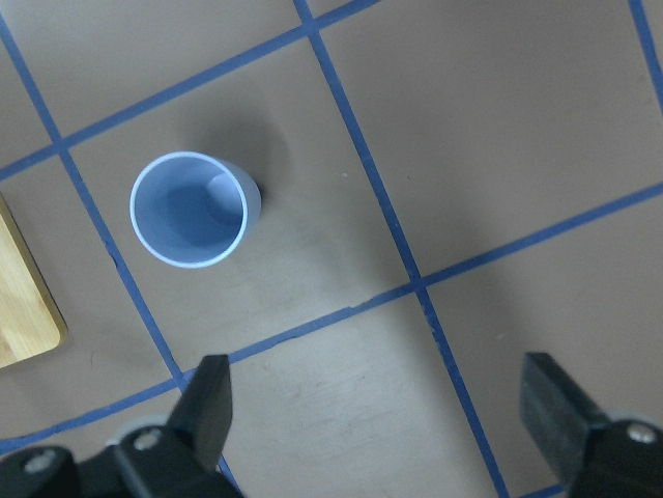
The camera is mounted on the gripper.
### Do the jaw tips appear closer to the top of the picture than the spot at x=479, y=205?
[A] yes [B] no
B

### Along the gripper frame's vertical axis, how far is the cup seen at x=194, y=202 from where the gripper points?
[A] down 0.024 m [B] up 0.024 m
B

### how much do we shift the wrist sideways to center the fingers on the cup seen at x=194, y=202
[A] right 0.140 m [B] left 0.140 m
B

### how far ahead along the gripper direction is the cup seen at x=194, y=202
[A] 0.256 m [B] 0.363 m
A

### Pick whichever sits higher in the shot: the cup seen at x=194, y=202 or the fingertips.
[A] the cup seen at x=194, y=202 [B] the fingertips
A

